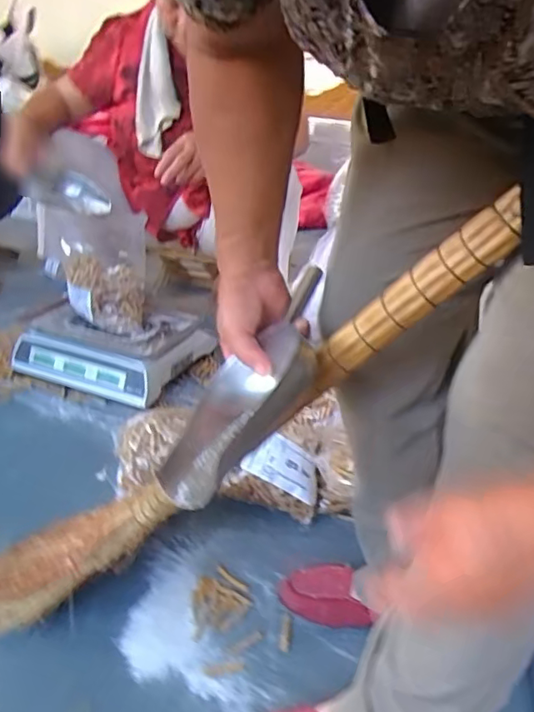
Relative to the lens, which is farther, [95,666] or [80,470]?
[80,470]

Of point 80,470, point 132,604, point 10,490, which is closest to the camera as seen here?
point 132,604

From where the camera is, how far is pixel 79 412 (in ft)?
3.558

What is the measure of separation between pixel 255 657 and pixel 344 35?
629 mm

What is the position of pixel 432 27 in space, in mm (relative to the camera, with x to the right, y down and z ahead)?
(60, -120, 221)

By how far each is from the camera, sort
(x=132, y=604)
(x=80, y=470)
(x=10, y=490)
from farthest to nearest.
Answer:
(x=80, y=470), (x=10, y=490), (x=132, y=604)

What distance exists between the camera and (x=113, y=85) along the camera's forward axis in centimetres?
129.9

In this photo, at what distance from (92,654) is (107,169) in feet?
3.713

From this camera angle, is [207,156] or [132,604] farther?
[132,604]

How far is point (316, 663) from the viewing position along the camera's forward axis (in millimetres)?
631

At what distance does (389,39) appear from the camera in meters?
0.216

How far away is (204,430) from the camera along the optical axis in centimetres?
46.2

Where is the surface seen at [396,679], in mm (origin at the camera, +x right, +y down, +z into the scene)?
(116, 296, 482)

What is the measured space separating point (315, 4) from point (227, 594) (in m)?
0.656

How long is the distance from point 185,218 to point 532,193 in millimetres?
1089

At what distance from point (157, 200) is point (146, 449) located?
680 mm

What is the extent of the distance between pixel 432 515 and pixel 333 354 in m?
0.187

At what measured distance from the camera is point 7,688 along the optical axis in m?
0.554

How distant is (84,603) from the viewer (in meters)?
0.660

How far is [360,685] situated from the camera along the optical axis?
528mm

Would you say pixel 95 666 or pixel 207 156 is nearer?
pixel 207 156

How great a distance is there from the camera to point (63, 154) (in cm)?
130.6

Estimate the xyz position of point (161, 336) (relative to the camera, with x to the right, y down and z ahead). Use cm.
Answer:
(-23.1, -3.6, 116.1)
